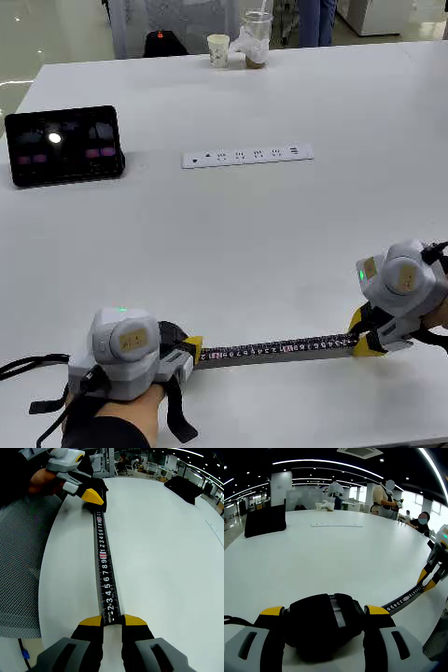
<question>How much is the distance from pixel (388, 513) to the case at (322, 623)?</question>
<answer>1599 millimetres</answer>
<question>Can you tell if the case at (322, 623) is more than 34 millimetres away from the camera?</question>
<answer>Yes</answer>
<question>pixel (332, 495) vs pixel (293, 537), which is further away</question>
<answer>Pixel (332, 495)</answer>
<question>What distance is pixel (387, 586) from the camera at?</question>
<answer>210 millimetres</answer>
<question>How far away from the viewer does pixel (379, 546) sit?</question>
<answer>377 millimetres</answer>
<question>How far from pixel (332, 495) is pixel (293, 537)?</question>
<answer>2513 millimetres</answer>
